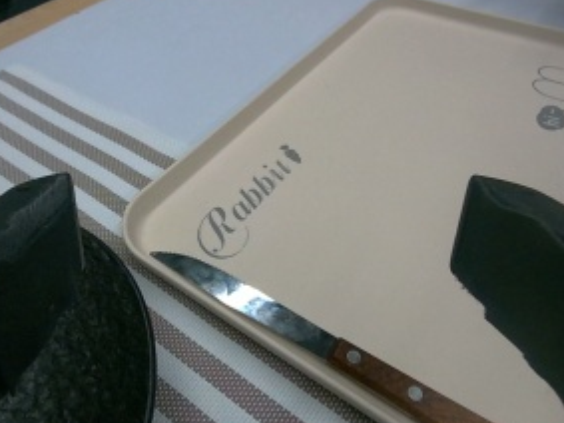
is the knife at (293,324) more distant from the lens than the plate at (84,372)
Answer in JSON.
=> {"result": true}
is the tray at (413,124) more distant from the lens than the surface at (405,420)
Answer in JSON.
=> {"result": true}
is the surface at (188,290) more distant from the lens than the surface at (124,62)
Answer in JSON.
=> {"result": false}
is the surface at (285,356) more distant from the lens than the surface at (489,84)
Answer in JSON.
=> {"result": false}
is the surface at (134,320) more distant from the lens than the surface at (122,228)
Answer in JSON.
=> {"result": false}
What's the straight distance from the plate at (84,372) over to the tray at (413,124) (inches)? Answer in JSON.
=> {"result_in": 10.3}
